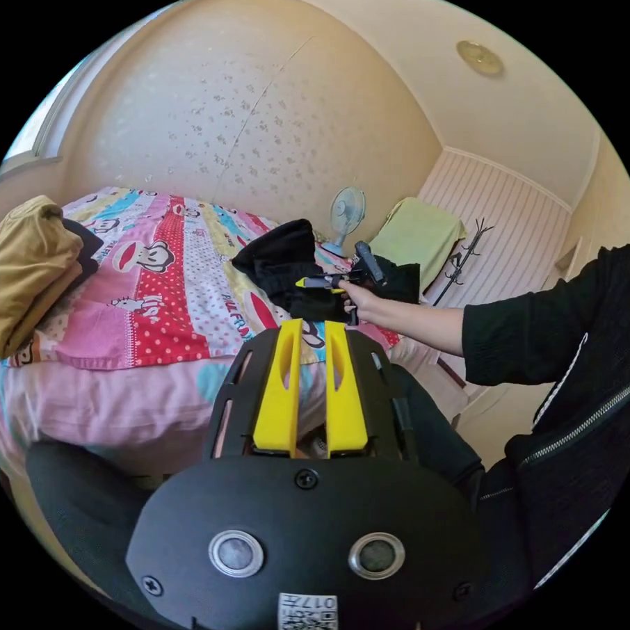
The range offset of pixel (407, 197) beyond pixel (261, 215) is 2.3 ft.
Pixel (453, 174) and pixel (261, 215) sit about 9.3 ft from each other.
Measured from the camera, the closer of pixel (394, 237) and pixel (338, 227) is pixel (338, 227).
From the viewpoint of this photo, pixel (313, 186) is 6.3 ft away.
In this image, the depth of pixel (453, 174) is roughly 6.8 ft.
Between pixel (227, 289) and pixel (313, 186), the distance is 6.4 ft.
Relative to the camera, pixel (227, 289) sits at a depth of 1.7 ft.
